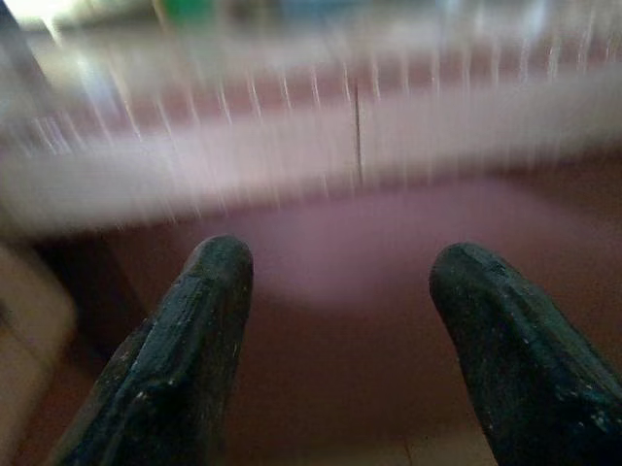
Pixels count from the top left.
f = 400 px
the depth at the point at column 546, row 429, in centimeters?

6.0

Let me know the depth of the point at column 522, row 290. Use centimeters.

7.4

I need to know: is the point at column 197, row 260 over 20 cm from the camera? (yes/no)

No.

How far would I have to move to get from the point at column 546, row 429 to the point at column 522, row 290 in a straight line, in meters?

0.024

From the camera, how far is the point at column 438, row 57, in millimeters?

245

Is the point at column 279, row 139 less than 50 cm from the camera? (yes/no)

Yes.

